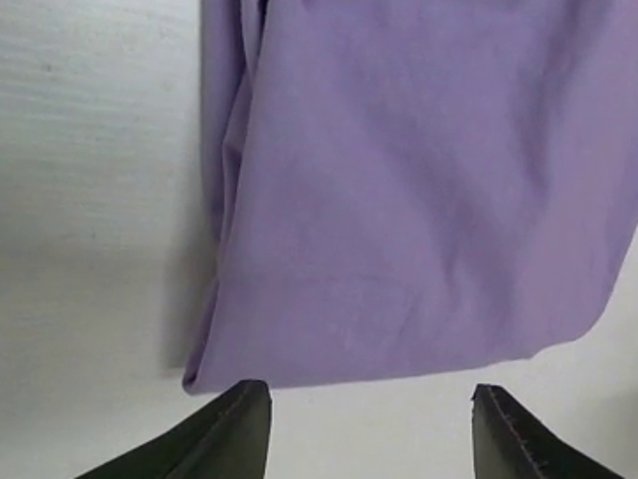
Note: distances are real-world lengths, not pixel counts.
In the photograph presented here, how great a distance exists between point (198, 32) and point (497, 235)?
0.15 meters

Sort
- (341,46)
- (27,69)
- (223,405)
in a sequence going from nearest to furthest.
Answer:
(223,405) → (27,69) → (341,46)

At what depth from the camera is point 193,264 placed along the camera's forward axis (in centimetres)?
25.7

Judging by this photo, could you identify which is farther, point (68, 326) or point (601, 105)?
point (601, 105)

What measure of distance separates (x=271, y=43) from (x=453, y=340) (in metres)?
0.16

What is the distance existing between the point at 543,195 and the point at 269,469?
17.7cm

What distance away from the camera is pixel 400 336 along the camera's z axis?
300 millimetres

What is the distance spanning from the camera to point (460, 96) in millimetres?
271

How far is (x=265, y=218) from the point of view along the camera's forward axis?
0.25 m

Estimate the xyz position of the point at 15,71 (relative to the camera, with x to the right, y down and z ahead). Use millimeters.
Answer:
(-83, -46, 207)

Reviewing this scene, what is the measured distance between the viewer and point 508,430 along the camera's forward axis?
10.6 cm

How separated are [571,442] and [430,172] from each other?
0.882 ft

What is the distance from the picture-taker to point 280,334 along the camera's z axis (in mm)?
274

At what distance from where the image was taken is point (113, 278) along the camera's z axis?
24.5cm

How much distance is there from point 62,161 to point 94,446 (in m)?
0.11

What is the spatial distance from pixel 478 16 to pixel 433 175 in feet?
0.20

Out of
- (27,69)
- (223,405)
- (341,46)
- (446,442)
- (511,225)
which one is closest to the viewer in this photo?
(223,405)

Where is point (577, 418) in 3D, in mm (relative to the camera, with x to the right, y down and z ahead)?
(172, 118, 438)

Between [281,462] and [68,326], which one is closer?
[68,326]

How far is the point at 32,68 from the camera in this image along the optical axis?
208 mm

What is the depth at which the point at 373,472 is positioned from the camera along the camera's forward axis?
0.36 metres

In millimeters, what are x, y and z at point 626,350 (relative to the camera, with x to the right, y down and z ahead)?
(200, 72, 429)

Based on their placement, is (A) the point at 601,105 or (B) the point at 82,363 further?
(A) the point at 601,105
